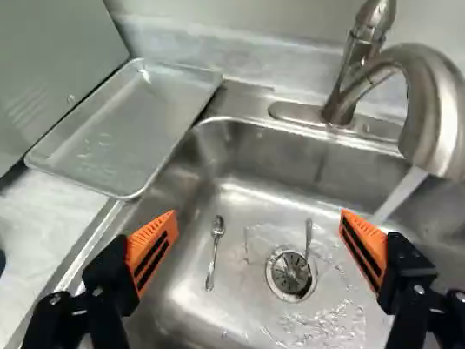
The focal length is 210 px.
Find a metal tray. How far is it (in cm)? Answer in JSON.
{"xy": [131, 129], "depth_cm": 39.5}
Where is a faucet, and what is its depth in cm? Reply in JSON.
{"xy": [443, 115], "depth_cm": 14.2}
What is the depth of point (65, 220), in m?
0.30
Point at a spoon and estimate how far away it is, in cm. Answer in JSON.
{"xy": [215, 251], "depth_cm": 47.8}
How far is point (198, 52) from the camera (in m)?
0.46
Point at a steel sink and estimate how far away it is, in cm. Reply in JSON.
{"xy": [222, 325], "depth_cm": 40.8}
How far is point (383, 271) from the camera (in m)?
0.12
